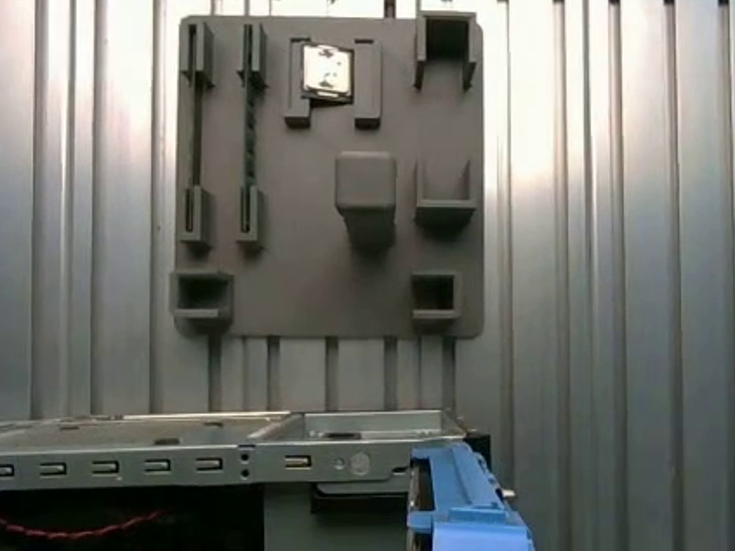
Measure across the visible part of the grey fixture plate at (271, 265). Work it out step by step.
Actual size ≈ 21.6 cm
Opposite edges: (326, 18), (326, 336)
Size in pixels = 336 − 18 = 318 px
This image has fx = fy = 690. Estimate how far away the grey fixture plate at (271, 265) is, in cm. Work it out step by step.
Depth = focal length × actual size / size in pixels = 690 × 21.6 / 318 = 46.9 cm
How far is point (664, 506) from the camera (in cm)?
47.2
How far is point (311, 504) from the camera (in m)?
0.30
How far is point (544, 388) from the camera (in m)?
0.47
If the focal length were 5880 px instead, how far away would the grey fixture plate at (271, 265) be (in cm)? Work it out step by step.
Depth = focal length × actual size / size in pixels = 5880 × 21.6 / 318 = 399.4 cm
